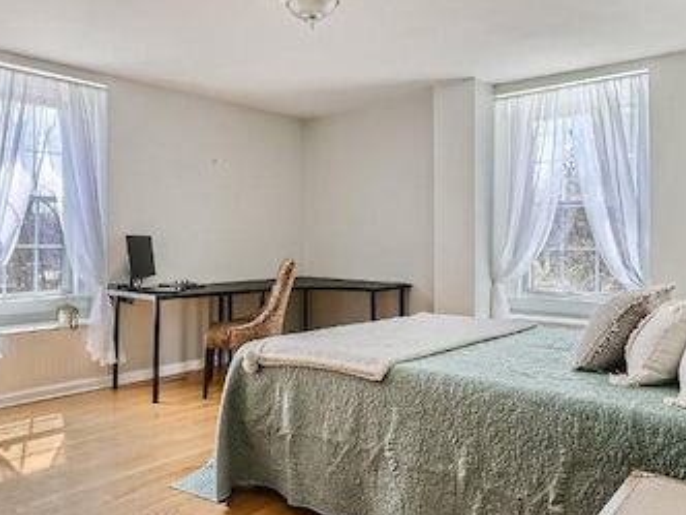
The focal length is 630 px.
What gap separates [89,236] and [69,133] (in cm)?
75

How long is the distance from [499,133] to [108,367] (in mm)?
3510

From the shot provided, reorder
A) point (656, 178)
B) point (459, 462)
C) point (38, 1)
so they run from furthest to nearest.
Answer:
point (656, 178), point (38, 1), point (459, 462)

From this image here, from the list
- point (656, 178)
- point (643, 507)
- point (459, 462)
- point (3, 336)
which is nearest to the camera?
point (643, 507)

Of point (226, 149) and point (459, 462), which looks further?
point (226, 149)

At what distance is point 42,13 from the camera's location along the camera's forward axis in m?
3.12

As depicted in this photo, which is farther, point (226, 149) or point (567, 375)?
point (226, 149)

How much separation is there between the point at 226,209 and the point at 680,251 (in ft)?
11.0

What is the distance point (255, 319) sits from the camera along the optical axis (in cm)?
445

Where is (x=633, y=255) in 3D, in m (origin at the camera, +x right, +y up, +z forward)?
(1.88, 0.03, 4.64)

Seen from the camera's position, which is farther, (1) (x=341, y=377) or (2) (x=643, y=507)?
(1) (x=341, y=377)

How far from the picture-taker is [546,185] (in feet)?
16.2

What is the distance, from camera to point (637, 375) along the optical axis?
7.47ft

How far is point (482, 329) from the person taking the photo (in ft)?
10.9

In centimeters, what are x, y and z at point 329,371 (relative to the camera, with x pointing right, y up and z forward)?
(-7, -45, 258)

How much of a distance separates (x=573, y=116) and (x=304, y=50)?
6.75ft

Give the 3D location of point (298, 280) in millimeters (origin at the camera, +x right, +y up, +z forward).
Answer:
(-444, -203, 5859)

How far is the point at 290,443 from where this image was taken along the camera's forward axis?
2683mm

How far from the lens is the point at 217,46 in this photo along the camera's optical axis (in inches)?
151

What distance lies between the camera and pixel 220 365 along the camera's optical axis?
541 centimetres

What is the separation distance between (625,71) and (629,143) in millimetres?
492

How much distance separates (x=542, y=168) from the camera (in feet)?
16.3

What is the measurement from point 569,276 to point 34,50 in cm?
408
